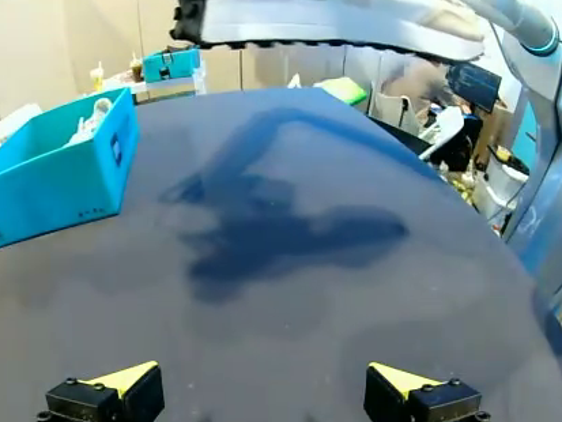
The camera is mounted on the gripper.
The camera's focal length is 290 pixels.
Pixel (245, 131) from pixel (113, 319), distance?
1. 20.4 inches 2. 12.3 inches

1. 20.4 inches

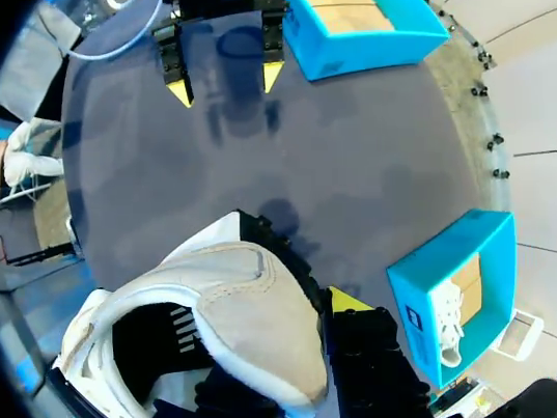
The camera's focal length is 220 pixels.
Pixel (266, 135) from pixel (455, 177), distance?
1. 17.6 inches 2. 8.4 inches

1. 17.6 inches

